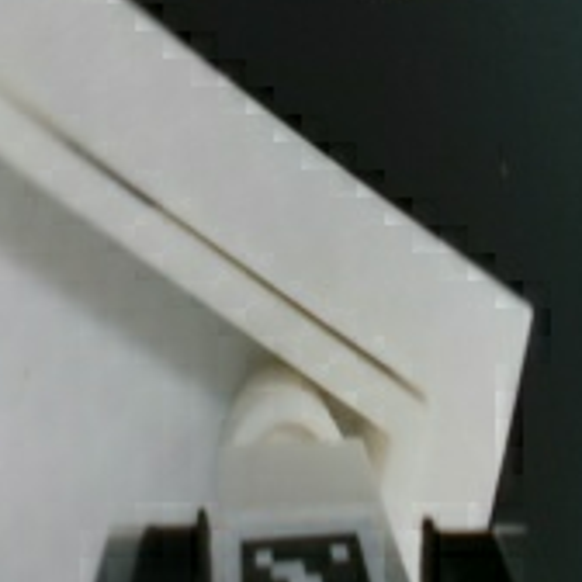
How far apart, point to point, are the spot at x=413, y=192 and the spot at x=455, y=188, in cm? Approx. 1.2 centimetres.
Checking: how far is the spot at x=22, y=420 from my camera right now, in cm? Approx. 14.3 centimetres.
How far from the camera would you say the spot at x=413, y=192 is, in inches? Approx. 6.1 inches.
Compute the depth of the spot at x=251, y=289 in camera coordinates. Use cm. Approx. 12.2 centimetres.
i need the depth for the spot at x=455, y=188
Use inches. Approx. 6.1 inches.
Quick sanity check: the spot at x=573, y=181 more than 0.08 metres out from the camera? Yes.
